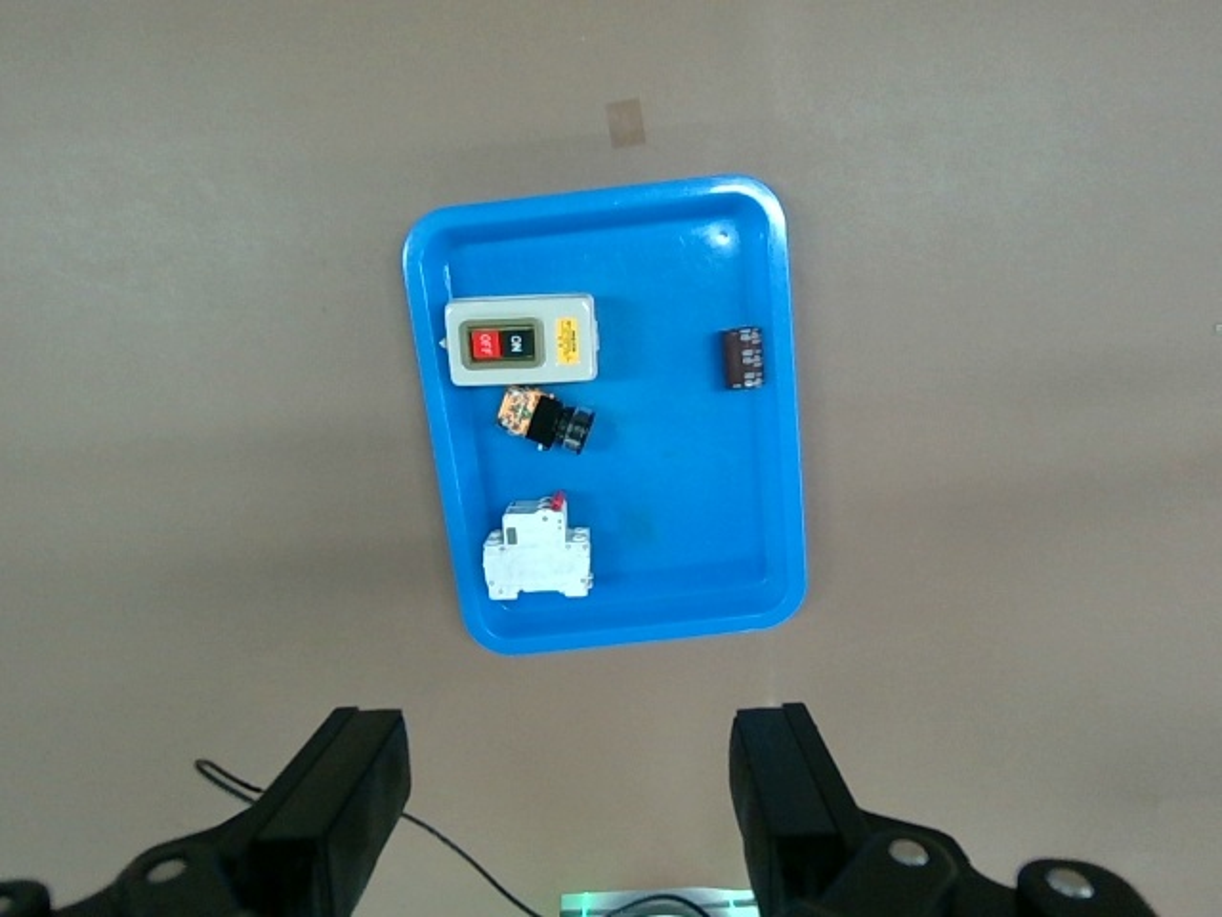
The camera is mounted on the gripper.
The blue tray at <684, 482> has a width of 26.2 centimetres.
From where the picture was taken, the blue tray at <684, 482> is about 57.3 centimetres away.
